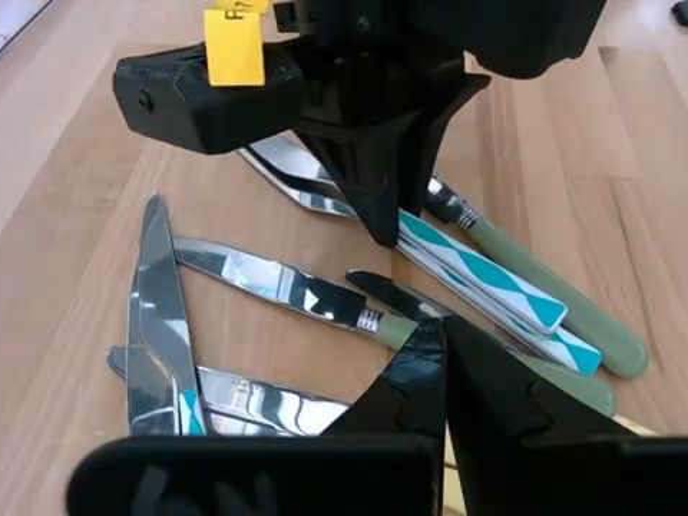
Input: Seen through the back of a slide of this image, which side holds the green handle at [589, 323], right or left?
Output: left
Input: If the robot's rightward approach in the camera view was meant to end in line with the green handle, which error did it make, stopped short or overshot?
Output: stopped short
